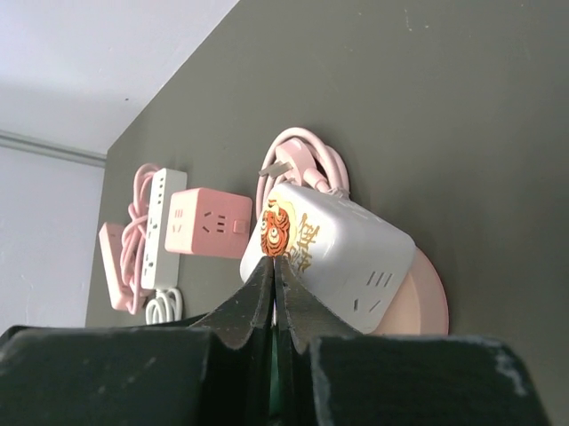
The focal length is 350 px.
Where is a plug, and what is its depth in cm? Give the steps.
Position in the image: (208, 219)
Edge pixels: (205, 254), (213, 189)
Size in pixels = sqrt((213 - 205)^2 + (254 - 189)^2) = 65 px
Real size: about 5.9 cm
Depth = focal length * real size / size in pixels = 350 * 5.9 / 65 = 31.8 cm
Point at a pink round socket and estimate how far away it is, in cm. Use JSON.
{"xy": [418, 311], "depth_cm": 16.6}
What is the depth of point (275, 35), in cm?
35.6
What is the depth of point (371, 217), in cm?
16.1
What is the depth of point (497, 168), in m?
0.174
